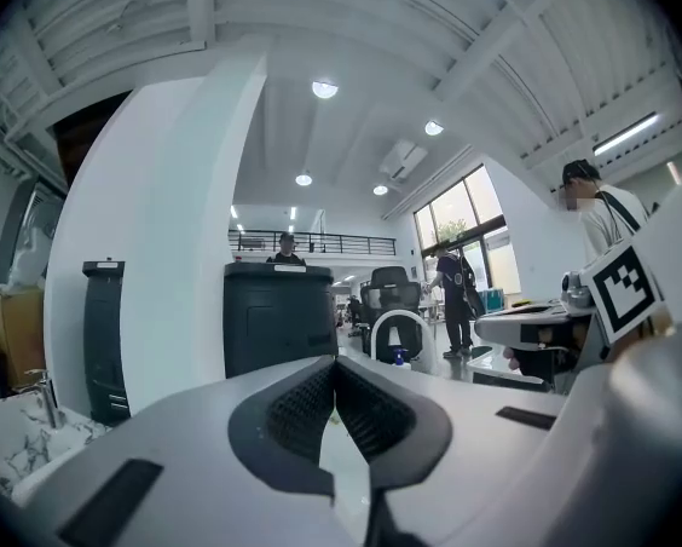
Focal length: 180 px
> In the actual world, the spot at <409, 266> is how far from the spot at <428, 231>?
~1.45 m
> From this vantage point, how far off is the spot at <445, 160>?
I'd estimate 4.33 m.
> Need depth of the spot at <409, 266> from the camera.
6.51 m.
